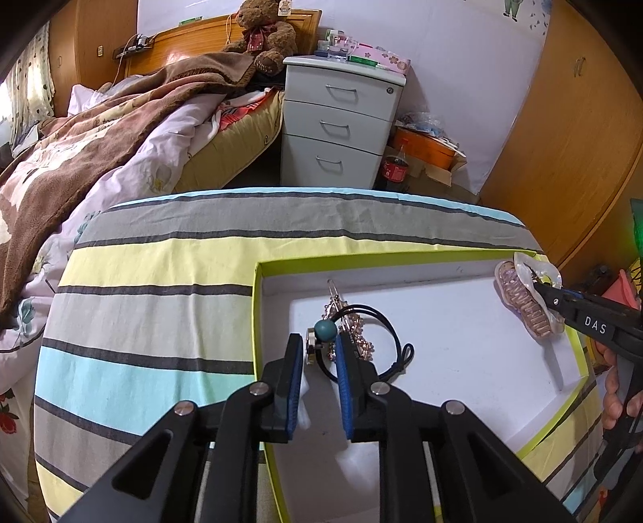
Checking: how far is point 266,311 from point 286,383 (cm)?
7.1 cm
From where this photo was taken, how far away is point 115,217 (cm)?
18.3 cm
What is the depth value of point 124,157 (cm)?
34.5 cm
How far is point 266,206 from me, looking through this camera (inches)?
8.1 in
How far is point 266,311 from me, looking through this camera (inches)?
5.8 in
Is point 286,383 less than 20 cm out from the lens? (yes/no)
Yes
